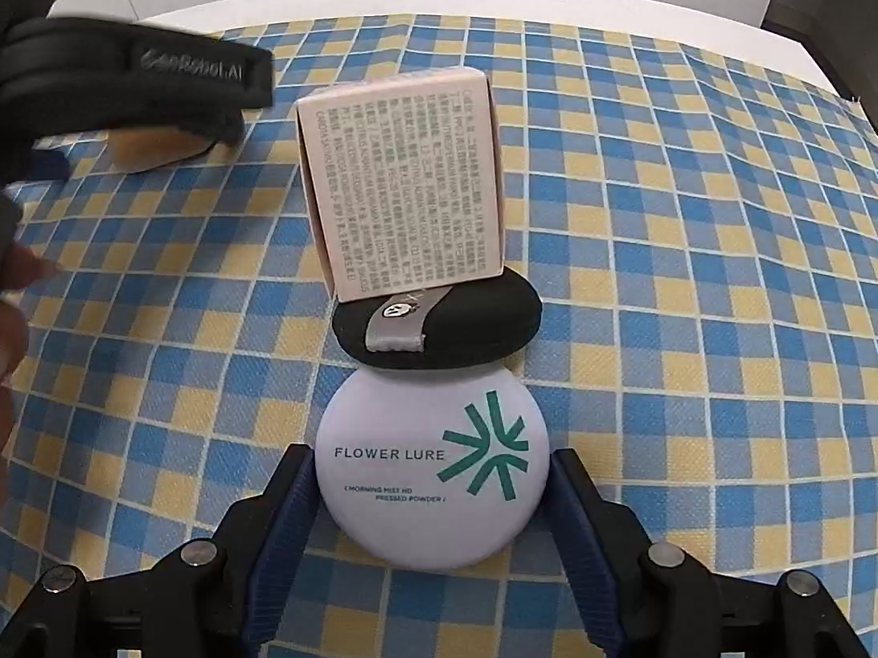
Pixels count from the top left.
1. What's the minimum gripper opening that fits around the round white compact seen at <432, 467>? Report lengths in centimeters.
roughly 5.4 cm
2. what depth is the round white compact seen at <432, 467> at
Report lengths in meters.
roughly 0.109 m
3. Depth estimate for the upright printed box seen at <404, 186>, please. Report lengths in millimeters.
roughly 105 mm
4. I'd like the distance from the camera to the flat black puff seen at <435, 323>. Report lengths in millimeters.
roughly 113 mm
